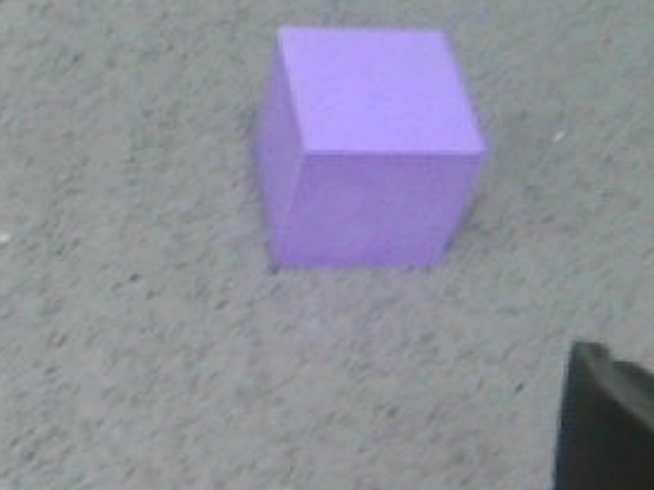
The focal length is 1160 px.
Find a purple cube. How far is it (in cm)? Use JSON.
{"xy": [369, 139], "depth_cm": 37.4}
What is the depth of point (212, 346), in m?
0.39
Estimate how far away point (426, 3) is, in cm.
52.3
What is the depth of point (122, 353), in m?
0.38
